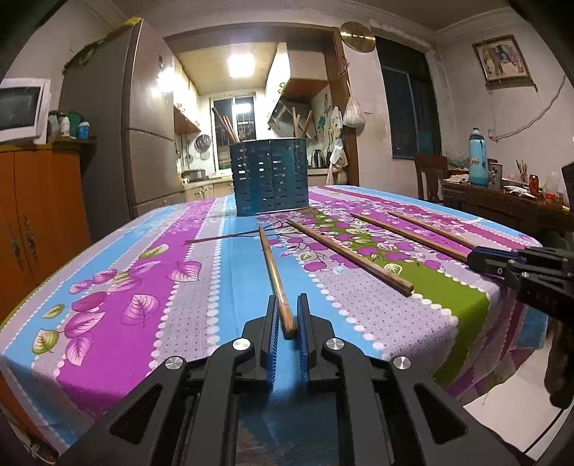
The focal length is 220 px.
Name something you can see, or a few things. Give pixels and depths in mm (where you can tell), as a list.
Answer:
- blue slotted utensil holder [271, 176]: 390 mm
- flowered tablecloth [143, 287]: 168 mm
- blue thermos [478, 157]

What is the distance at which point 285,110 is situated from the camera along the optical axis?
7.338 ft

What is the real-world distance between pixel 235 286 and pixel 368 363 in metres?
0.122

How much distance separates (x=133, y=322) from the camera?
0.394 feet

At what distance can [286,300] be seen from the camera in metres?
0.138

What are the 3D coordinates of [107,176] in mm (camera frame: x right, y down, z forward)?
(-804, -303, 717)

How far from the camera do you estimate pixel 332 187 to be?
0.789 m

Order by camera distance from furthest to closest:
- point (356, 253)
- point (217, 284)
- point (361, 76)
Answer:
1. point (361, 76)
2. point (356, 253)
3. point (217, 284)

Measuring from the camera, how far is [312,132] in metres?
2.256

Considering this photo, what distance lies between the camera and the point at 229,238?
0.924 feet

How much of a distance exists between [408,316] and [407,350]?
1.05 inches

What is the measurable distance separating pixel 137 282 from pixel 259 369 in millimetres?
174

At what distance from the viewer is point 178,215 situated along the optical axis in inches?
19.95

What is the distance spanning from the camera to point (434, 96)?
1593 mm

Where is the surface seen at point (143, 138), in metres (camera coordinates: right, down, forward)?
(-0.675, -0.499, 0.799)

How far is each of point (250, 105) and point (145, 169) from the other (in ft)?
10.380

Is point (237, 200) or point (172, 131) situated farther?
point (172, 131)

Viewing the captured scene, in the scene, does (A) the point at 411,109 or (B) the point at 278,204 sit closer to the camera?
(B) the point at 278,204
